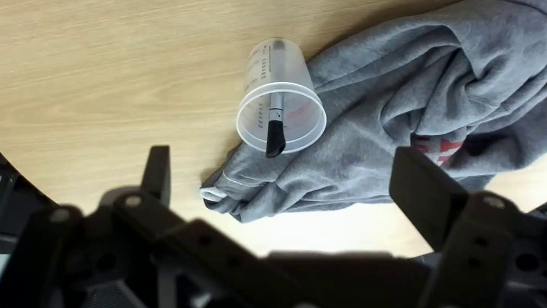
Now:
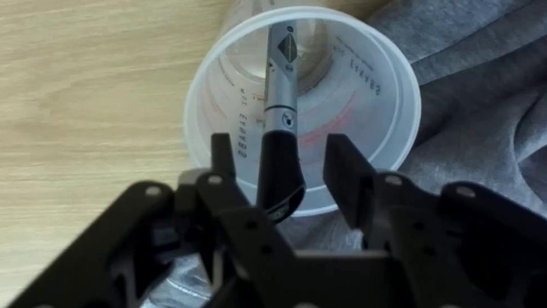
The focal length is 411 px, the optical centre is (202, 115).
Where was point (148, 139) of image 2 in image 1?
[211, 109]
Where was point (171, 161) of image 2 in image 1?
[223, 118]
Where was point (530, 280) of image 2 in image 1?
on the gripper
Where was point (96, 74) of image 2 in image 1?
[184, 81]
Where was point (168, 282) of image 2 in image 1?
[226, 178]
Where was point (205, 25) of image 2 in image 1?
[239, 57]
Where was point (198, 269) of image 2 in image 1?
[242, 171]
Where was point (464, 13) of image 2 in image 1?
[363, 54]
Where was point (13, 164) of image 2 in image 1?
[140, 123]
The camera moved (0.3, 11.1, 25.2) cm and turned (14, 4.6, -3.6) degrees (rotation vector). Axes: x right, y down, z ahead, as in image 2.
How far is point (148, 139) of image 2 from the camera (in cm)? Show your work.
In image 1: (211, 109)
Lens distortion: small
Without the rotation = (211, 109) rotated by (-14, -4.6, 3.6) degrees = (175, 211)
Shift in y = 211 - 139 = 72 px
Pixels from centre = 211 - 115 = 96 px
Depth = (focal length * move down - pixels from centre * move ahead) / shift = (411 * 11.1 - 96 * 25.2) / 72 = (4562.1 - 2419.2) / 72 = 2142.9 / 72 = 29.8 cm
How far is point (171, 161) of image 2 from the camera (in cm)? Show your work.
In image 1: (223, 118)
Lens distortion: small
Without the rotation = (223, 118) rotated by (-14, -4.6, 3.6) degrees = (187, 221)
Shift in y = 221 - 161 = 60 px
Pixels from centre = 221 - 115 = 106 px
Depth = (focal length * move down - pixels from centre * move ahead) / shift = (411 * 11.1 - 106 * 25.2) / 60 = (4562.1 - 2671.2) / 60 = 1890.9 / 60 = 31.5 cm
